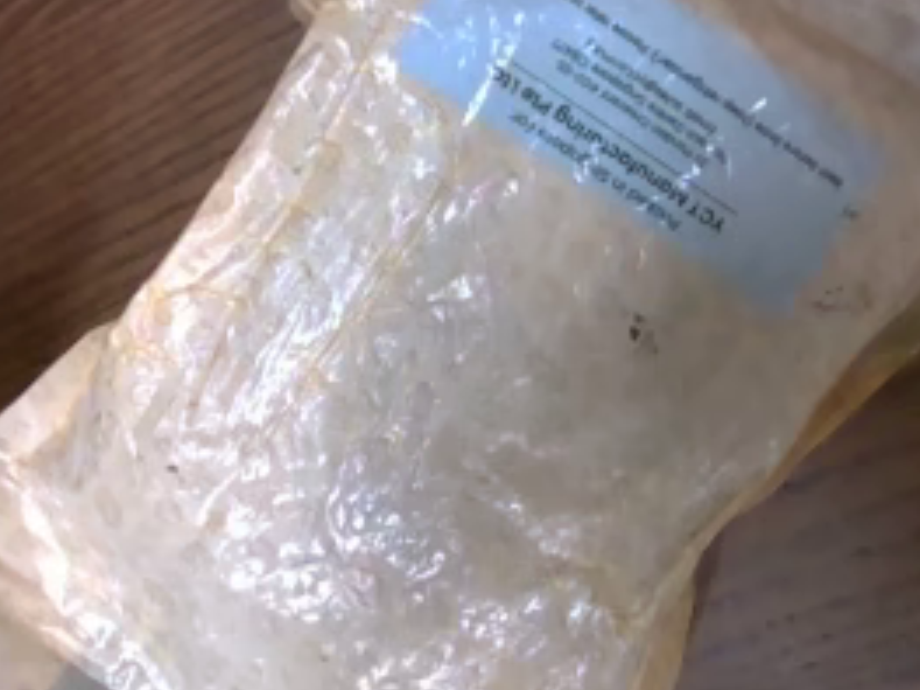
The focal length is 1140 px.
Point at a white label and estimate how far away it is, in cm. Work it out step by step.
Pixel: (554, 43)
Edge pixels: (591, 188), (697, 19)
Size in the image = sqrt((697 - 591)^2 + (188 - 19)^2) = 199 px
True size ≈ 3.1 cm
Distance from the camera = focal length * true size / size in the image = 1140 * 3.1 / 199 = 17.8 cm
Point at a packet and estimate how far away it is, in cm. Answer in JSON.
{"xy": [655, 159], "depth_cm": 18.7}
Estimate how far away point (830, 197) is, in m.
0.188
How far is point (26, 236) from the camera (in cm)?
26.3
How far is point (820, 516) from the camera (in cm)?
23.0
